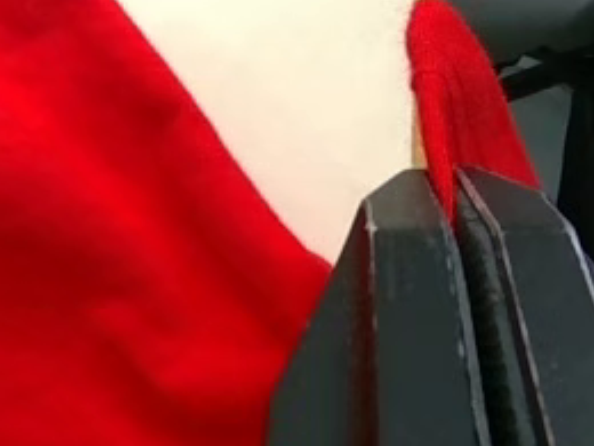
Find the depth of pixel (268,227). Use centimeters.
10.4 centimeters

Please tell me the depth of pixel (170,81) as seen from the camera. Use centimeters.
11.0 centimeters

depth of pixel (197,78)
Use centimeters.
11.3 centimeters

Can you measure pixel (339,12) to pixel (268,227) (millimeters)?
34 millimeters

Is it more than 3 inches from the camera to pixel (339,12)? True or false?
true

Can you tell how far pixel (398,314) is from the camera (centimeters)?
6.9 centimeters

